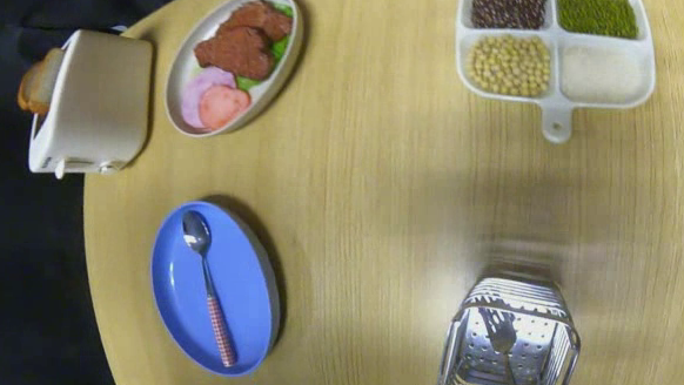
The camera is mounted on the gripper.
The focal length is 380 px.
measured depth of the blue plate at (176, 299) ... 44.0 cm.
the spot at pixel (185, 234) depth beyond the spot at pixel (530, 107) ... 15.1 cm.
the spot at pixel (608, 72) z distance from camera ... 22.5 cm.
